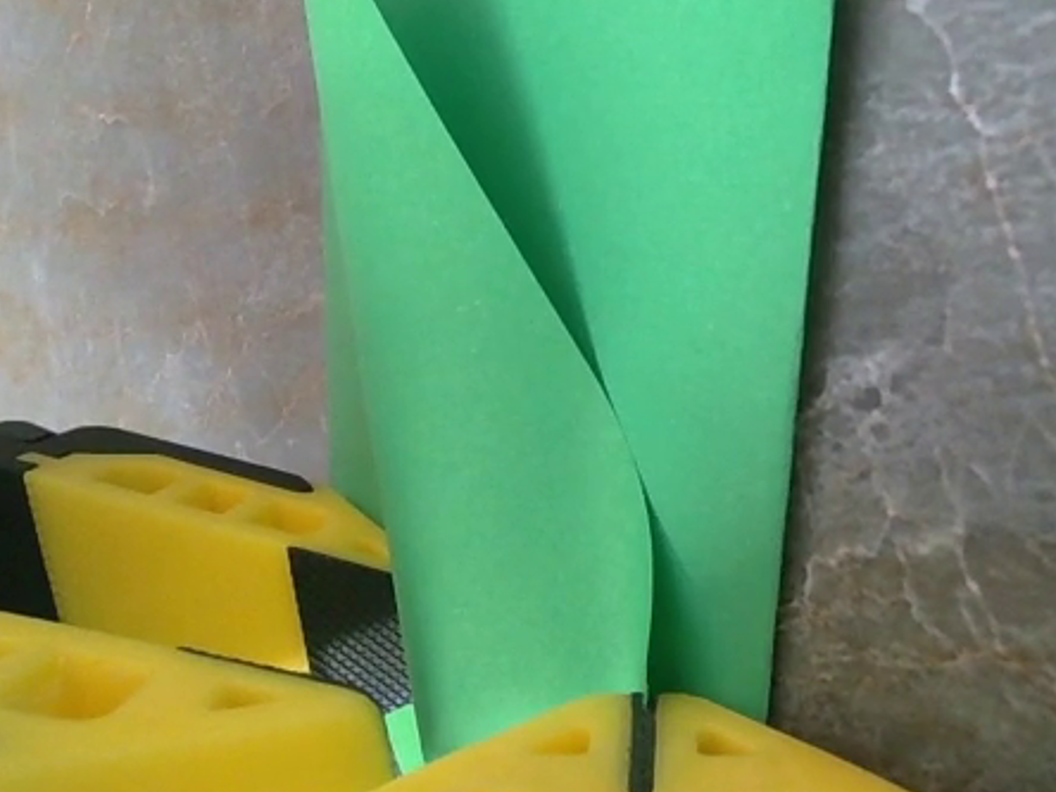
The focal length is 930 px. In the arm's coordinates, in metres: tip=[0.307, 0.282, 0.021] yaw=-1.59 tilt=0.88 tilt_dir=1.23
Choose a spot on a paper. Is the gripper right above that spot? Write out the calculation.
Paper: at (643, 186)
Spot straight below the gripper: (688, 724)
Gap right in the image ≈ -0.001 m
Gap up in the image ≈ 0.054 m
Image right, in the arm's axes = (cos(yaw), sin(yaw)) = (cos(-1.59), sin(-1.59)) = (-0.019, -1.000)
Image up, in the arm's axes = (-sin(yaw), cos(yaw)) = (1.000, -0.019)
Move = gap right · image right + gap up · image up = -0.001 · (-0.019, -1.000) + 0.054 · (1.000, -0.019) = (0.054, 0.000) m
New position = tip + move = (0.307, 0.282) + (0.054, 0.000) = (0.361, 0.282) m
Distance to move = √(0.054² + 0.000²) = 0.054 m
Lined up (within 0.02 m)? 0.054 ≥ 0.02, so no
